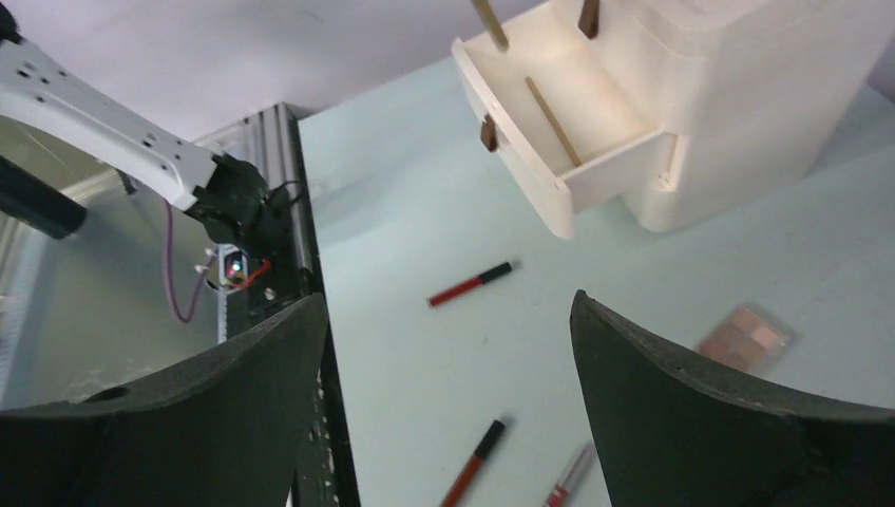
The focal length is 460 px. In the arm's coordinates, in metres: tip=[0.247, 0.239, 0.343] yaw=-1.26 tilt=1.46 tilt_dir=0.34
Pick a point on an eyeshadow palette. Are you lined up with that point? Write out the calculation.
Eyeshadow palette: pixel (744, 343)
Going straight down, the gripper lands at: (530, 455)
Gap right in the picture ~ 0.209 m
Gap up in the picture ~ 0.088 m
Picture right, in the arm's axes = (cos(yaw), sin(yaw)) = (cos(-1.26), sin(-1.26)) = (0.306, -0.952)
Picture up, in the arm's axes = (-sin(yaw), cos(yaw)) = (0.952, 0.306)
Move = gap right * picture right + gap up * picture up = 0.209 * (0.306, -0.952) + 0.088 * (0.952, 0.306) = (0.148, -0.172) m
Goal = tip + move = (0.247, 0.239) + (0.148, -0.172) = (0.395, 0.067) m
Length of the move = sqrt(0.148**2 + (-0.172)**2) = 0.227 m
Lined up (within 0.02 m)? 0.227 >= 0.02, so no
